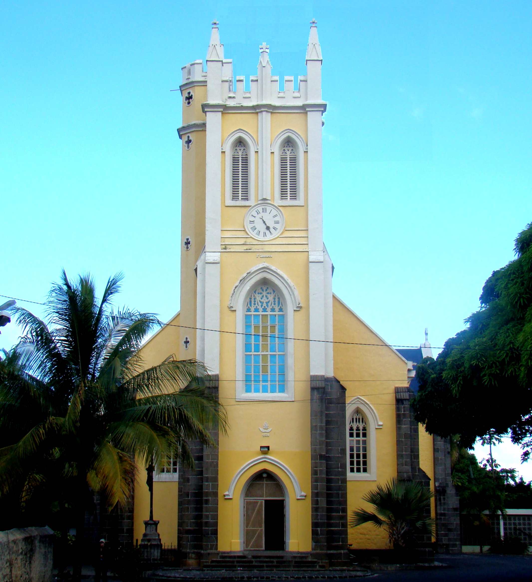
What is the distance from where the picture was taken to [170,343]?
109 feet

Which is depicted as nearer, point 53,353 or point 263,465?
point 53,353

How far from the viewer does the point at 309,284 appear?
29453 mm

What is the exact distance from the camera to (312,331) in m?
29.0

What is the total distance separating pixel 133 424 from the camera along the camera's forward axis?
18.5 meters

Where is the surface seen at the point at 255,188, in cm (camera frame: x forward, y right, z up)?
(3050, -41, 383)

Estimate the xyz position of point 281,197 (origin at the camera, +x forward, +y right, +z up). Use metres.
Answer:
(30.66, 0.60, 3.53)

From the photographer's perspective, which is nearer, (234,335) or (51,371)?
(51,371)

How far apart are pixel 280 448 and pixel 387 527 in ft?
16.8

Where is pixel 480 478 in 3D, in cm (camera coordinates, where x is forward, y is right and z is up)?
(4556, 1199, -1046)

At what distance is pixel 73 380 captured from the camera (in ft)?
64.3

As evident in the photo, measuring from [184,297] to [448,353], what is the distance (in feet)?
45.1

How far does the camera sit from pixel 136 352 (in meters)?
20.6

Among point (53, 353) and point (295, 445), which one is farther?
point (295, 445)

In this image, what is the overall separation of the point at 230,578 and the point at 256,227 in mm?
12428

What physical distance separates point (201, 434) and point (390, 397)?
14523 mm

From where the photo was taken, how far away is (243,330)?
96.1 ft

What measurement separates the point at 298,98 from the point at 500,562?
19468 mm

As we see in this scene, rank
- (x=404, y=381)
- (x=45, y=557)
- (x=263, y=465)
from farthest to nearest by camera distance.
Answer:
(x=404, y=381) > (x=263, y=465) > (x=45, y=557)

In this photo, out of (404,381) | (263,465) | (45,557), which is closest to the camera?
(45,557)

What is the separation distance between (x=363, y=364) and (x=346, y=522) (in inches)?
318

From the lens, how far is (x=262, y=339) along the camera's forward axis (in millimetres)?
29375

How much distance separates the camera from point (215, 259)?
29766mm
